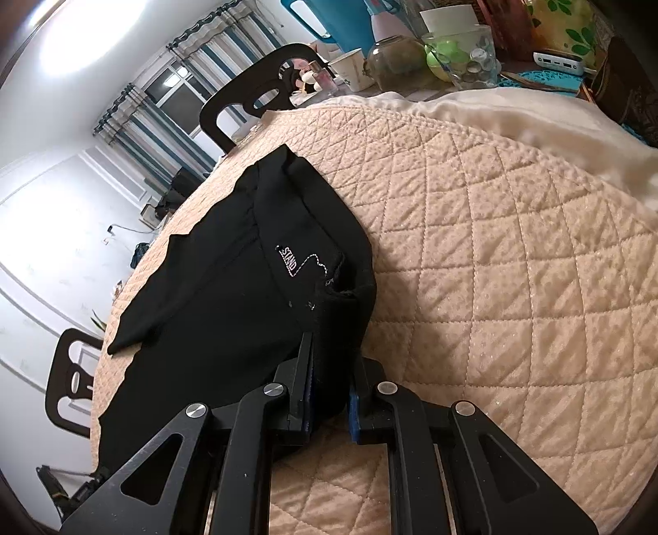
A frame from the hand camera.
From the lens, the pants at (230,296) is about 20.4cm away.
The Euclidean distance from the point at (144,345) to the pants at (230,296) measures 21.2cm.
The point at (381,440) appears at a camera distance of 6.3cm.
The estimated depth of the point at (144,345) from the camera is 28.4cm.
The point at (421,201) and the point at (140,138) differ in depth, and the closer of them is the point at (421,201).
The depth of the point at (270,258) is 19.0cm.
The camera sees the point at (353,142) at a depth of 24.4cm.
